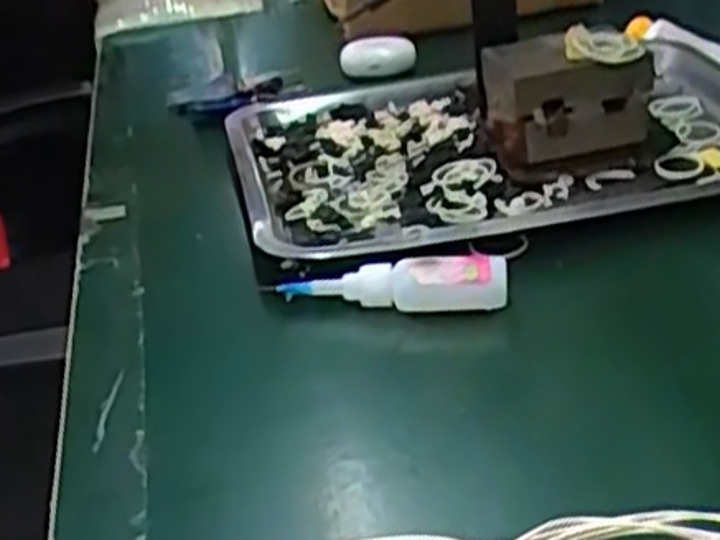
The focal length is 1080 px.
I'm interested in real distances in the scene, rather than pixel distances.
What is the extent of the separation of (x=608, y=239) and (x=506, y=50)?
149mm

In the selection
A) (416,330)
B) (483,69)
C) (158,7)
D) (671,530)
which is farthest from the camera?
(158,7)

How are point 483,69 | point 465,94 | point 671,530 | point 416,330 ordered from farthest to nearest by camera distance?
point 465,94 > point 483,69 > point 416,330 > point 671,530

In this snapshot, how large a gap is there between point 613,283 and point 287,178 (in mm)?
221

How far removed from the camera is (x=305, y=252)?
1.949 feet

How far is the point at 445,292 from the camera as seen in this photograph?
547mm

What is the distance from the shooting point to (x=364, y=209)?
26.00 inches

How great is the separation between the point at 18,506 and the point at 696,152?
0.581m

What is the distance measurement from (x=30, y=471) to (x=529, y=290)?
1.507ft

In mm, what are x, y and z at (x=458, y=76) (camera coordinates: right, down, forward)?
(75, -146, 816)

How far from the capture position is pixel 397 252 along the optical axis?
57.3cm

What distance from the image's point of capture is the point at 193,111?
0.842 m

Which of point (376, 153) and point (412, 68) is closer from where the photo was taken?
point (376, 153)

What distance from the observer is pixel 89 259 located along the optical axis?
0.649 meters

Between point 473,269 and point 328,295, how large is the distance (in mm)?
80

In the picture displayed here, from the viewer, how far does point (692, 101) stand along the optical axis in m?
0.751

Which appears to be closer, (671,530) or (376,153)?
(671,530)

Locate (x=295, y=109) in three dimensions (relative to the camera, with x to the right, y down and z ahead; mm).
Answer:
(-48, -119, 803)

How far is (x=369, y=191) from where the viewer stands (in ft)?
2.209

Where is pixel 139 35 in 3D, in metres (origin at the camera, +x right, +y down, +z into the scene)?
(-0.220, -0.234, 1.081)

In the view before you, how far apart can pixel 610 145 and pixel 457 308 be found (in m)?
0.175

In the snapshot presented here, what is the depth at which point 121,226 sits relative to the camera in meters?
0.713

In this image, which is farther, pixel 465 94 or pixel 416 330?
pixel 465 94
